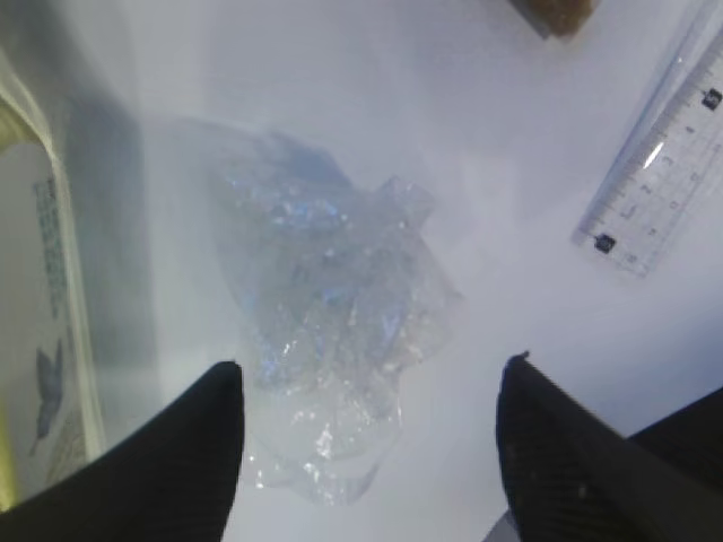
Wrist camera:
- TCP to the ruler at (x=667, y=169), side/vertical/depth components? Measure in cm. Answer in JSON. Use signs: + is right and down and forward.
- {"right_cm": 9.0, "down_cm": -3.5, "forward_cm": 6.8}
